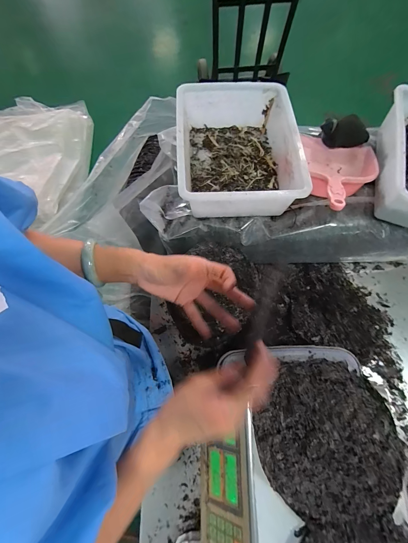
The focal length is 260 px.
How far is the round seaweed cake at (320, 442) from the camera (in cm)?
38.4
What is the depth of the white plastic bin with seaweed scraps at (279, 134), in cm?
64.6
